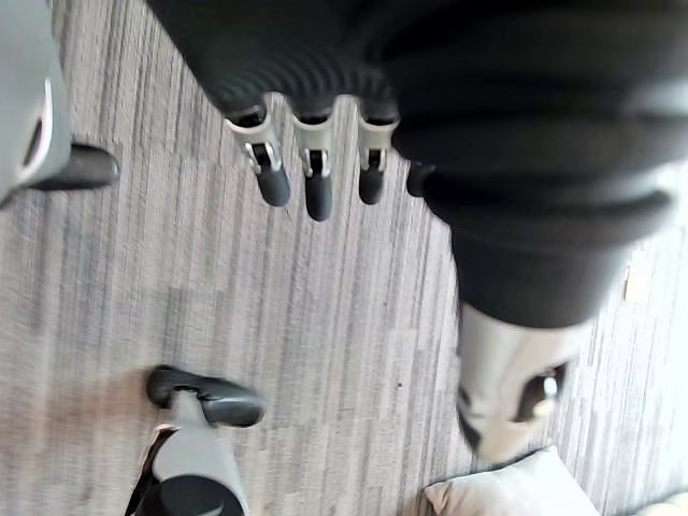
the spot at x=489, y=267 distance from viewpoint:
5.8 centimetres.
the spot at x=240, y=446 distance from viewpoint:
60.4 centimetres.
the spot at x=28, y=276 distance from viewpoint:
46.9 centimetres.
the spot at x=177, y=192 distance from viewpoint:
53.7 centimetres.
